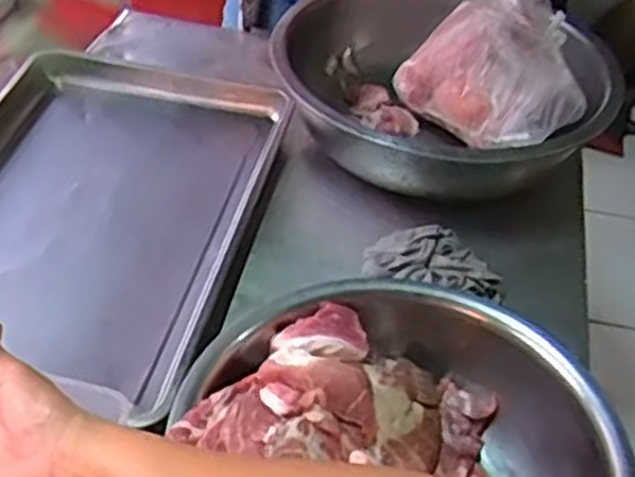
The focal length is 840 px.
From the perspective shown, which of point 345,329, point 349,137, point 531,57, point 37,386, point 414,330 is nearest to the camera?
point 37,386

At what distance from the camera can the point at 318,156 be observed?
1113 mm

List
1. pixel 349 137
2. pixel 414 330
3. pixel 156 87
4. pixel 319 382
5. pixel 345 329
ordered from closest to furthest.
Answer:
pixel 319 382 < pixel 345 329 < pixel 414 330 < pixel 349 137 < pixel 156 87

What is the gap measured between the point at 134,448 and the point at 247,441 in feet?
0.566

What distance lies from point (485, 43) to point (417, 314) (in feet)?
1.373

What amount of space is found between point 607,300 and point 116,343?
126.2 centimetres

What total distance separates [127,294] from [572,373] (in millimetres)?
484

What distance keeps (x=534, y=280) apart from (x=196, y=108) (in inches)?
20.64

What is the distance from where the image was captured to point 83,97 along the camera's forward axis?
118.2 cm

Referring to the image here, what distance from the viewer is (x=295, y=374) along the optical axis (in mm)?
688

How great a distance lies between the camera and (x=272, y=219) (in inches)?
41.43

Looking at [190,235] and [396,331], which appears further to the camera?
[190,235]

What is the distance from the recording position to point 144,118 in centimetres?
117.0

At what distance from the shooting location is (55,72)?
1.181m

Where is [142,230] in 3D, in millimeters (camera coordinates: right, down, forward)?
(-212, -10, 1013)

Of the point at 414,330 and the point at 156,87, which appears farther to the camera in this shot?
the point at 156,87

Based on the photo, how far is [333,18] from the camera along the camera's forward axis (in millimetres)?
1233

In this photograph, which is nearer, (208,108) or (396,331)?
(396,331)

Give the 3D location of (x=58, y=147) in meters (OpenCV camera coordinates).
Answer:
(-0.342, -0.120, 1.106)

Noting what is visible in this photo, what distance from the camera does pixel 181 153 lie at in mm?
1114

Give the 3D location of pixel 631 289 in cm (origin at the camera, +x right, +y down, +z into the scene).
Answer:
(69.3, 11.3, 187.2)

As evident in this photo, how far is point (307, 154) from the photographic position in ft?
3.710

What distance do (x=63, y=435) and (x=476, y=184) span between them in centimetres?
65.6
